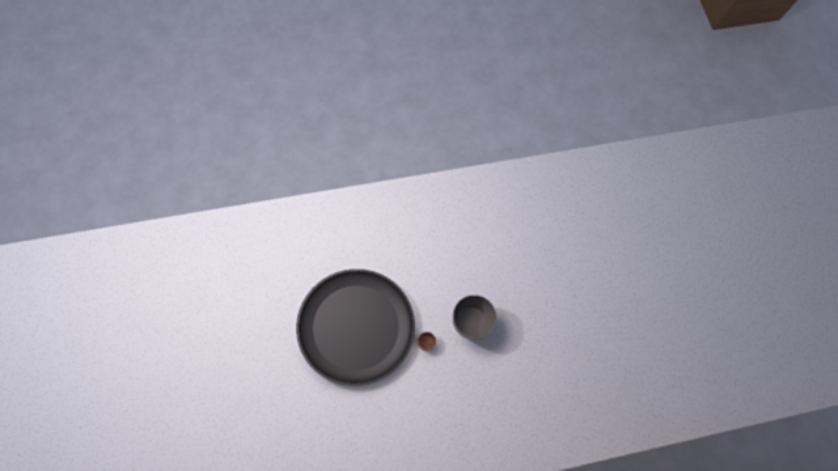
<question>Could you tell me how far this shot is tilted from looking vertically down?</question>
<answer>approximately 20 degrees</answer>
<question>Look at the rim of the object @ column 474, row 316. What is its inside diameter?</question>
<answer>approximately 6.8 cm</answer>
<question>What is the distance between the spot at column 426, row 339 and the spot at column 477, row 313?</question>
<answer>approximately 9.7 cm</answer>
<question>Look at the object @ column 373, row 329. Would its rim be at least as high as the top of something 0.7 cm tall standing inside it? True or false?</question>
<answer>true</answer>
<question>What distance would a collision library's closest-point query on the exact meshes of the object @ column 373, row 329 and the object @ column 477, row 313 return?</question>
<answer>approximately 6.1 cm</answer>
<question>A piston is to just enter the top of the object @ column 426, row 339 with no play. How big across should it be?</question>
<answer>approximately 2.7 cm</answer>
